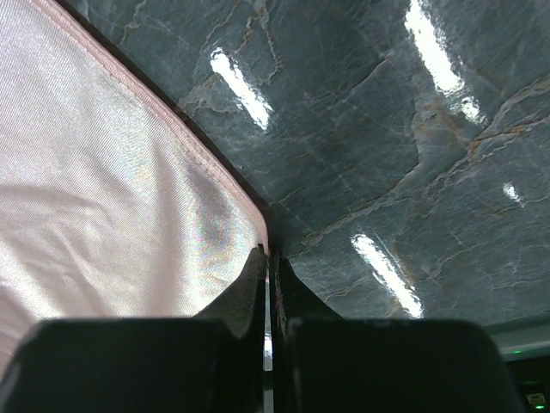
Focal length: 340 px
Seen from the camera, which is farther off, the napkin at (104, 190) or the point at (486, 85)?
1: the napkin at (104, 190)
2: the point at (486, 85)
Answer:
1
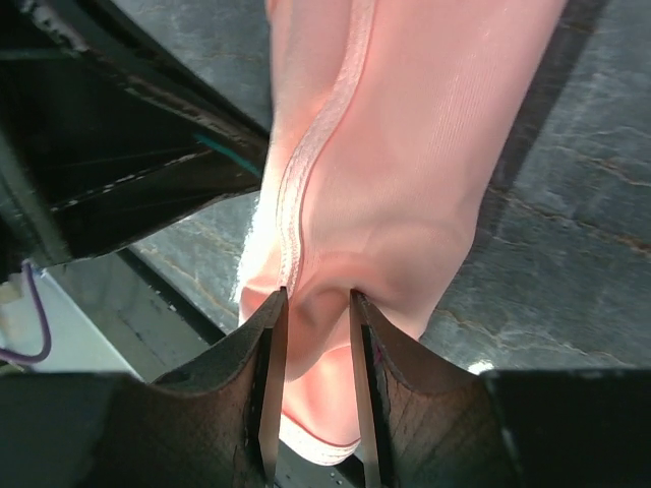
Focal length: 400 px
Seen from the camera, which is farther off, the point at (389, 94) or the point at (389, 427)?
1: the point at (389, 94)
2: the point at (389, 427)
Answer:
1
